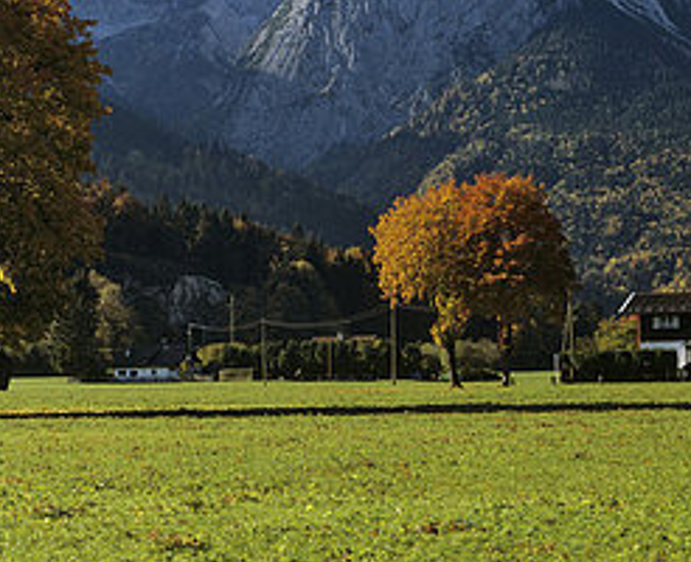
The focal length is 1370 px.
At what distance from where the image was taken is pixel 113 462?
3206cm

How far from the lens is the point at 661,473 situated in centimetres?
2893

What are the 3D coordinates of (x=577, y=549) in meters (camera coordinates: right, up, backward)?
(2.98, -3.47, -18.88)

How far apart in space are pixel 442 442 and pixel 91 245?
16.9m

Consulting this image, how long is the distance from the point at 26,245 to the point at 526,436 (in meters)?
18.2

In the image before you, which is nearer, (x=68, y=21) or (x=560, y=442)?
(x=560, y=442)

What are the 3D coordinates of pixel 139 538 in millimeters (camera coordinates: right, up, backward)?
(-2967, -3658, -19857)

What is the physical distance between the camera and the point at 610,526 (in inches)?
819

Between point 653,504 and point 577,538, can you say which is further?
point 653,504

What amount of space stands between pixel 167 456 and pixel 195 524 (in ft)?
40.9

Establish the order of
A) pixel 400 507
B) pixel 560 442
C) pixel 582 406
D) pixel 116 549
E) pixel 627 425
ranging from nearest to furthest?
1. pixel 116 549
2. pixel 400 507
3. pixel 560 442
4. pixel 627 425
5. pixel 582 406

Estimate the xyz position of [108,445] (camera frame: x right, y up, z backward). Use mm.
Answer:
(-6461, -4455, -37402)

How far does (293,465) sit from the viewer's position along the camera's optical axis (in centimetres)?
3145

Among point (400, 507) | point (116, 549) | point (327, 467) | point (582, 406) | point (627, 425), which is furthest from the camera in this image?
point (582, 406)

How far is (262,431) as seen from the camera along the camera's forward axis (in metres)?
44.0

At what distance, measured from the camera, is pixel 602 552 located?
18613 millimetres

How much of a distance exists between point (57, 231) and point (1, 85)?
5.59m

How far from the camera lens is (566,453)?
1341 inches

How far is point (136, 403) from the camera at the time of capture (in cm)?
7029

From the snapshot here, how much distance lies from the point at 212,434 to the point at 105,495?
17386mm

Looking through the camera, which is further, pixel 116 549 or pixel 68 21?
pixel 68 21

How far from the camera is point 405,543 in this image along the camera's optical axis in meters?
19.4

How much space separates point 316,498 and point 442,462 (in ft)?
25.5
